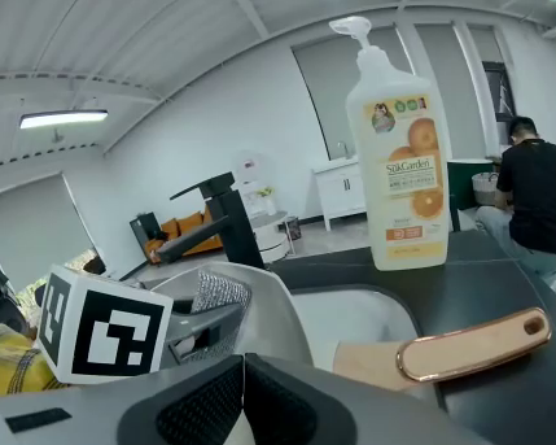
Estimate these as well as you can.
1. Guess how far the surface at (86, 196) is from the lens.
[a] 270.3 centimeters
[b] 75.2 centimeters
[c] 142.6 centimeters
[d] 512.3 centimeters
a
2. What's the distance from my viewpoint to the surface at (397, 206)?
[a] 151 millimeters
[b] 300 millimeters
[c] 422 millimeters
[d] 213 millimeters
d
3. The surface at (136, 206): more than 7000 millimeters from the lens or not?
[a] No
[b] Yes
a
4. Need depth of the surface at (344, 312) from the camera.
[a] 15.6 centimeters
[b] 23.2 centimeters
b
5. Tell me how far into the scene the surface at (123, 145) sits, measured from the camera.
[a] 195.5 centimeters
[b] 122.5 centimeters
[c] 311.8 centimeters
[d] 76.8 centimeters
c
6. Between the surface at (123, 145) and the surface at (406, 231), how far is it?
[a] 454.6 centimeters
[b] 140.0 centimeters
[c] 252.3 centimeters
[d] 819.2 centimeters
a
